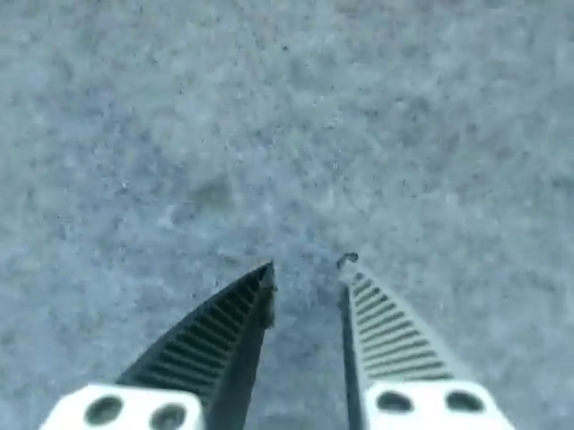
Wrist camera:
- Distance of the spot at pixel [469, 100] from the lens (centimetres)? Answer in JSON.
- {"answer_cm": 12.6}
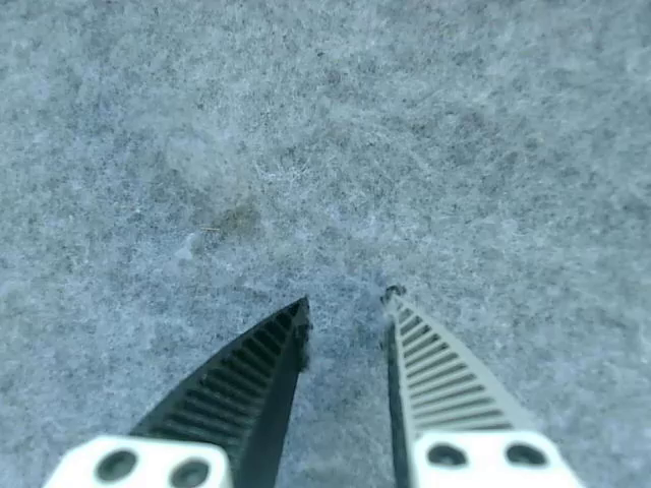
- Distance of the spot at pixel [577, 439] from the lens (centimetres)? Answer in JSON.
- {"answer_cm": 11.8}
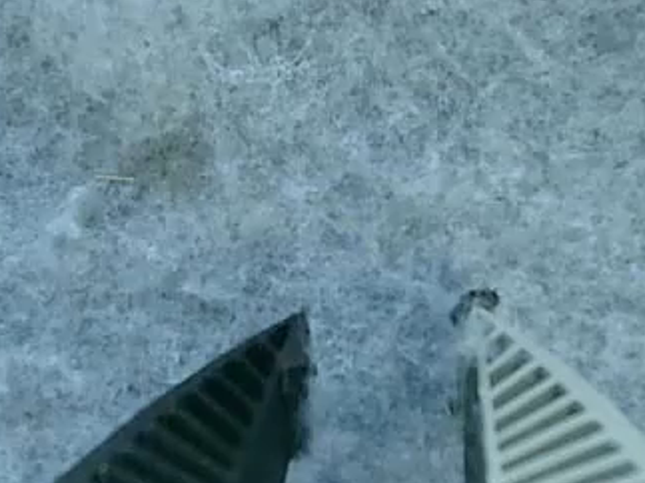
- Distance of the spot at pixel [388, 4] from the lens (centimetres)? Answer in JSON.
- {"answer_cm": 13.3}
